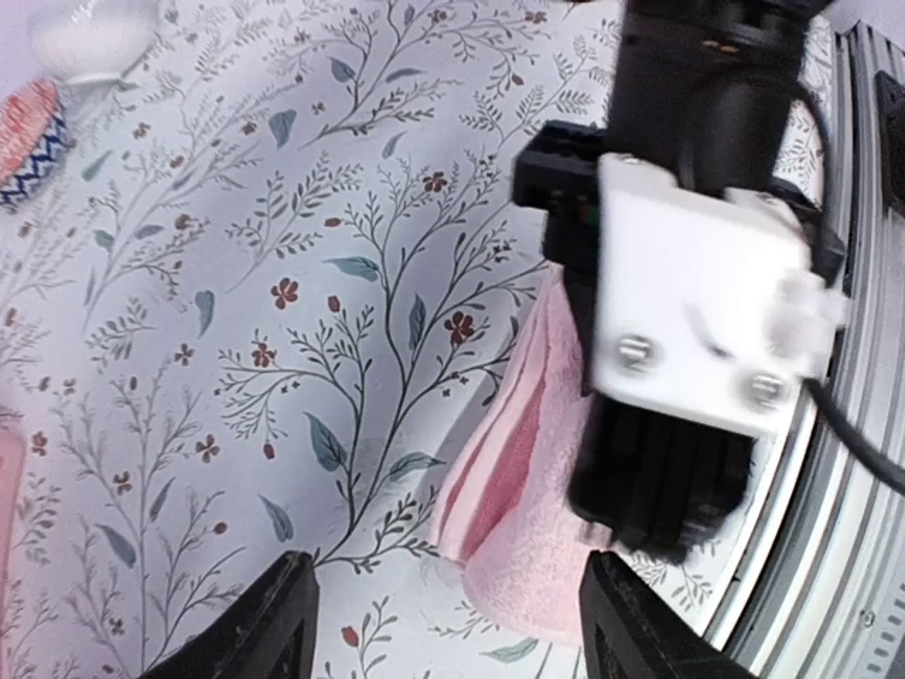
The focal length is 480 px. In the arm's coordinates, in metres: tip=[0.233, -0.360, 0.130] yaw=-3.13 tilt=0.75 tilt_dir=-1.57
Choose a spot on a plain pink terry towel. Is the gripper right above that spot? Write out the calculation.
Plain pink terry towel: pixel (504, 522)
Where the gripper would land: (448, 528)
Offset right in the picture ~ 0.021 m
Offset up in the picture ~ 0.005 m
Picture right, in the arm's axes = (cos(yaw), sin(yaw)) = (cos(-3.13), sin(-3.13)) = (-1.000, -0.012)
Picture up, in the arm's axes = (-sin(yaw), cos(yaw)) = (0.012, -1.000)
Move = offset right * picture right + offset up * picture up = 0.021 * (-1.000, -0.012) + 0.005 * (0.012, -1.000) = (-0.021, -0.005) m
New position = tip + move = (0.233, -0.360) + (-0.021, -0.005) = (0.212, -0.365) m
Length of the move = sqrt((-0.021)**2 + (-0.005)**2) = 0.022 m
Lined up (within 0.02 m)? 0.022 >= 0.02, so no
